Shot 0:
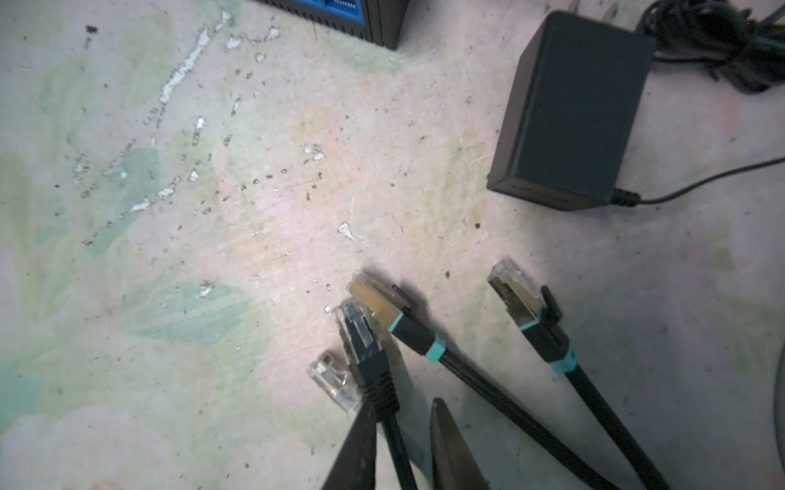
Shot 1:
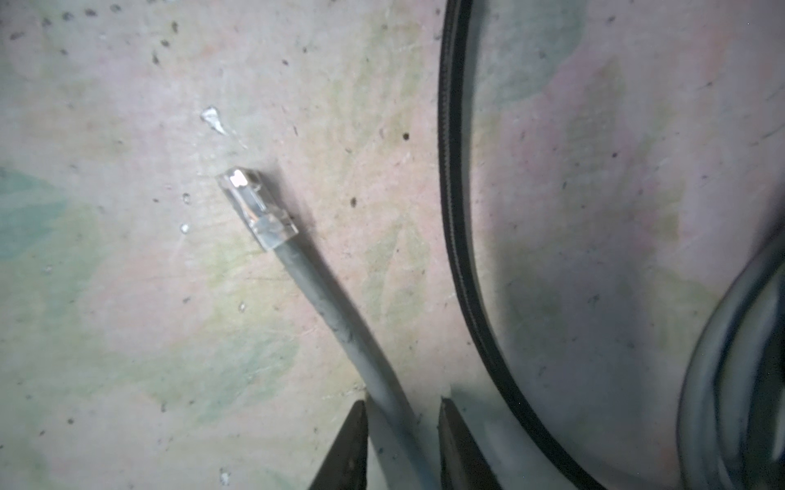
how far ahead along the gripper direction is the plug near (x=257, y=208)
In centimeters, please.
2.1
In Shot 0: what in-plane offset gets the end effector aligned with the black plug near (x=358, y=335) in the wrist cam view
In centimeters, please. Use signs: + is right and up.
[-1.4, 1.6]
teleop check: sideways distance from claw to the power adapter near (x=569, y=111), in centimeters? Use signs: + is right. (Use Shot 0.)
5.4
